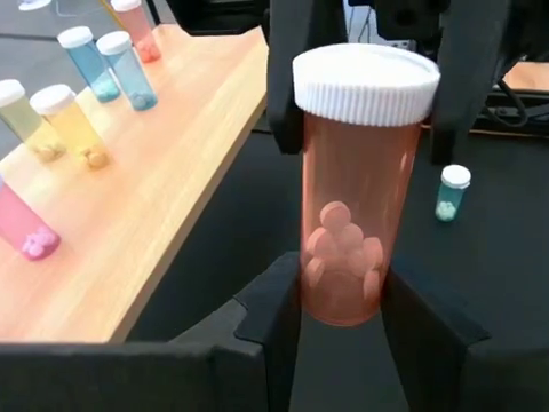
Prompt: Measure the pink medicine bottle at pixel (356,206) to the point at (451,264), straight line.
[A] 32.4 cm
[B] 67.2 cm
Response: A

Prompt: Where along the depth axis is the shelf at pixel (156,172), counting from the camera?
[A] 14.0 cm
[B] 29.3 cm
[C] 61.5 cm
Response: B

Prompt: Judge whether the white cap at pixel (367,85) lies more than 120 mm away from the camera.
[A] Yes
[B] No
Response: B

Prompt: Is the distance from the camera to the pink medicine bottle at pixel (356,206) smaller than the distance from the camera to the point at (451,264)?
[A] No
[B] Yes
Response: B

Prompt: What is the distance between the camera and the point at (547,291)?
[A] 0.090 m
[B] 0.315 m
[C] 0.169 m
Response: B

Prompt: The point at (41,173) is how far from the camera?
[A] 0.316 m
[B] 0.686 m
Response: A

